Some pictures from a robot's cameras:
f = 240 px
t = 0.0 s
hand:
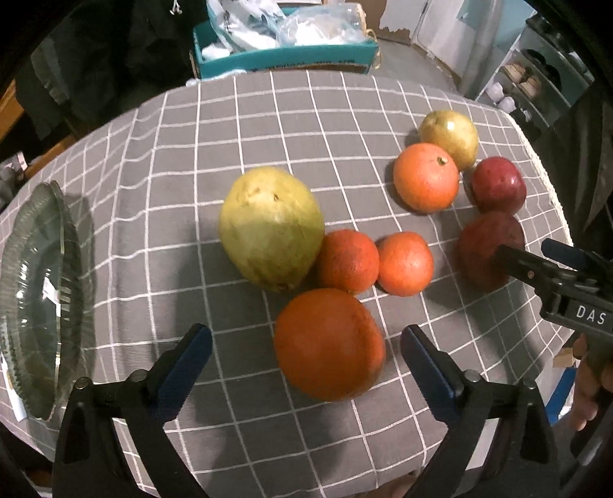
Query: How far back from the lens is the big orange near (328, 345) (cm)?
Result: 10.0 centimetres
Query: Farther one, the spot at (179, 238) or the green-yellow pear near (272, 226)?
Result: the spot at (179, 238)
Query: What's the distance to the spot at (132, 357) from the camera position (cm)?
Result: 11.8 centimetres
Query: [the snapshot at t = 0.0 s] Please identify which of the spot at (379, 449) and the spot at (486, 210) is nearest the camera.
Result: the spot at (379, 449)
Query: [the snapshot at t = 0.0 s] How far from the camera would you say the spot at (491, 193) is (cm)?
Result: 17.9 centimetres
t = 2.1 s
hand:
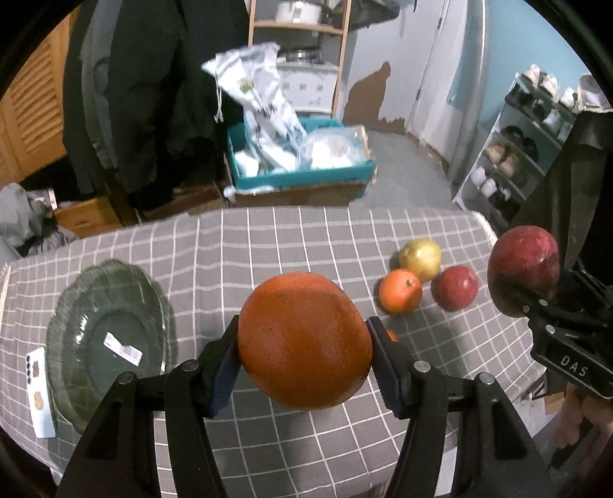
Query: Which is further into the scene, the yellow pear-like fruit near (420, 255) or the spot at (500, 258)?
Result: the yellow pear-like fruit near (420, 255)
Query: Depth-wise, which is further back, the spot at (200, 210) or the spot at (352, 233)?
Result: the spot at (200, 210)
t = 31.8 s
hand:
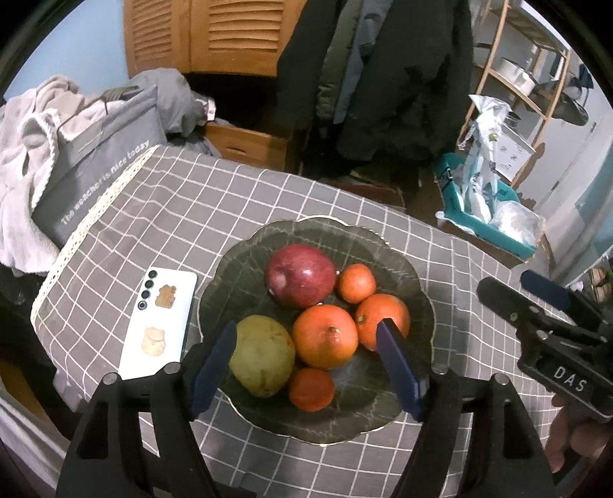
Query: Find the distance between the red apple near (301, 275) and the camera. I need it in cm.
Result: 22.6 centimetres
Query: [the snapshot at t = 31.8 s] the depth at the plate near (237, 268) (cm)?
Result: 27.1 centimetres
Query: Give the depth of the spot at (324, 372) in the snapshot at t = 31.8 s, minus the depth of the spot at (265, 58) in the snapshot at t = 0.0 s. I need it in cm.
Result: -8.2 centimetres
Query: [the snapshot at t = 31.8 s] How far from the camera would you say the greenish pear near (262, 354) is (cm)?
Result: 18.0 centimetres
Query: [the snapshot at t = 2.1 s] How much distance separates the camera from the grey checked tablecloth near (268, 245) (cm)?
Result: 33.8 centimetres
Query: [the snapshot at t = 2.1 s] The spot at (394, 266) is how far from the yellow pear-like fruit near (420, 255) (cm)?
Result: 6.3 centimetres
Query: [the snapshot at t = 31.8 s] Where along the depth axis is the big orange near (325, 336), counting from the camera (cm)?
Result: 20.2 centimetres
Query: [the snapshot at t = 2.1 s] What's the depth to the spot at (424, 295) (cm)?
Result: 33.9 centimetres
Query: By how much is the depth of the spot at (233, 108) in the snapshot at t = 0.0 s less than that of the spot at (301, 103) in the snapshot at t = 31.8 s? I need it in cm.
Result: 27.4 centimetres
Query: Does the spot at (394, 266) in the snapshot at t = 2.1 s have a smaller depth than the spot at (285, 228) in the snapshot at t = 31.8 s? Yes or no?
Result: no
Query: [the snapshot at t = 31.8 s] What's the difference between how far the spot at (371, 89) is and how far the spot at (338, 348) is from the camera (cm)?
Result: 16.9 centimetres
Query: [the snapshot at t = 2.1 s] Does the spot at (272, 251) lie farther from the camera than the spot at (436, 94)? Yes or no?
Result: no
